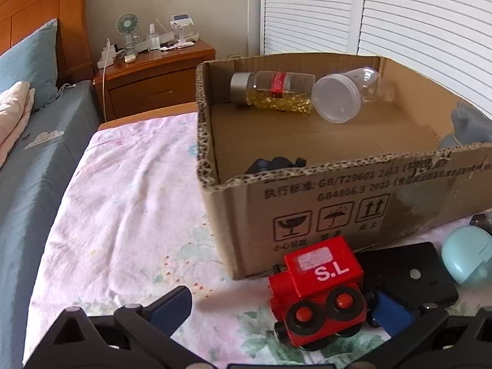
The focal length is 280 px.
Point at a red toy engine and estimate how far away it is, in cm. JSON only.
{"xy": [318, 301], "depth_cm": 12.7}
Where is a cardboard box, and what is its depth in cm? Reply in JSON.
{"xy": [376, 182], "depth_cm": 13.5}
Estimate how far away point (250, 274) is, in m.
0.164
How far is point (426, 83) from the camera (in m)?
0.260
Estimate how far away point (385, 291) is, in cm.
12.5
